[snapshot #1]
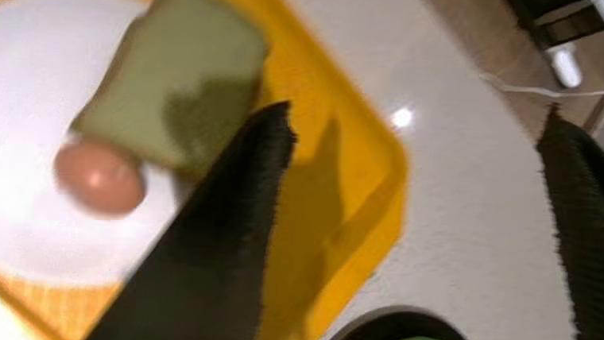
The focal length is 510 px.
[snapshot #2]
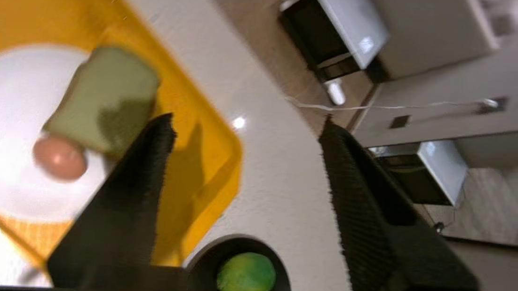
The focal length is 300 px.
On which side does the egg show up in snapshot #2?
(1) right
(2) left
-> (2)
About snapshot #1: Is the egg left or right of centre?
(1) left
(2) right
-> (1)
